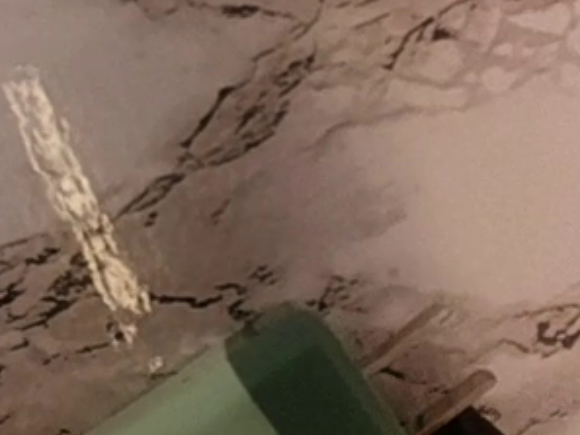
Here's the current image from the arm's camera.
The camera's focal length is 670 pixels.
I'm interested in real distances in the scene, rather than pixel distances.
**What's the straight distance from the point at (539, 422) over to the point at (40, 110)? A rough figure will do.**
10 cm

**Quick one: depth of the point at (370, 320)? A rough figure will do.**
11 cm

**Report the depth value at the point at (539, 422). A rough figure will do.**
11 cm

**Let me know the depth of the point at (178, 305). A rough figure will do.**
11 cm

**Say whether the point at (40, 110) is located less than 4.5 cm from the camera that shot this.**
No

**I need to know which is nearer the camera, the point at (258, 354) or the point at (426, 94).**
The point at (258, 354)

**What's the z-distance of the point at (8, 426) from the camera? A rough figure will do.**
10 cm

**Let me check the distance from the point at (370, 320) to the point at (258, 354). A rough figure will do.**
3 cm

